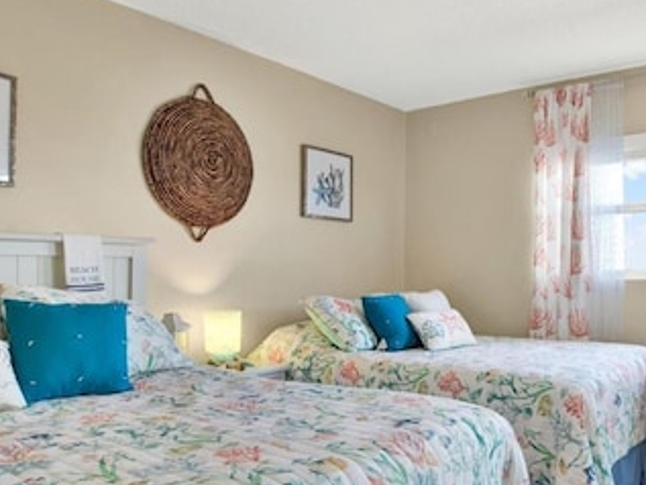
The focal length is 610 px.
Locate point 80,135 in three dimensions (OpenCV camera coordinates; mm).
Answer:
(-1085, -477, 3085)

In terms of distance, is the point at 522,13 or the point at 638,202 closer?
the point at 522,13

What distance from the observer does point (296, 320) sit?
13.1 ft

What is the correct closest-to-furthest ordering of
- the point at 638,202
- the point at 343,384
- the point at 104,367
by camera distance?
1. the point at 104,367
2. the point at 343,384
3. the point at 638,202

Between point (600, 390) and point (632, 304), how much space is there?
57.7 inches

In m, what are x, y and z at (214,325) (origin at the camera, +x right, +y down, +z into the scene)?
(-0.54, 0.44, 3.28)

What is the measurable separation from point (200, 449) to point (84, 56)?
7.61 ft

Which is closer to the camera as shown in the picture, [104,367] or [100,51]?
[104,367]

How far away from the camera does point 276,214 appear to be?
3.91 meters

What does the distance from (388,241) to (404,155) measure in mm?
721

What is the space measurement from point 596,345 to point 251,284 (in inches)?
81.2

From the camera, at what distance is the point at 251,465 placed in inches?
49.1

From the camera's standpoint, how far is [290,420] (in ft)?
5.30

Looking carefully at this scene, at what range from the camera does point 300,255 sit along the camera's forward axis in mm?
4040

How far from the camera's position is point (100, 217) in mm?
3132

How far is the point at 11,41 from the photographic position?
114 inches

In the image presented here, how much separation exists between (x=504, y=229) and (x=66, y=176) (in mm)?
2739

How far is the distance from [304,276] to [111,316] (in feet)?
6.23

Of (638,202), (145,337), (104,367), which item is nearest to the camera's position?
(104,367)

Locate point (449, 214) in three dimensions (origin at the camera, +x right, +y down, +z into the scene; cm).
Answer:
(98, -20, 457)

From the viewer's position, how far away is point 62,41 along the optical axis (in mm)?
3054

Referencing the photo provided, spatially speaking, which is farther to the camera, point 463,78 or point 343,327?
point 463,78

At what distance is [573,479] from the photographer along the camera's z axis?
2.16 m
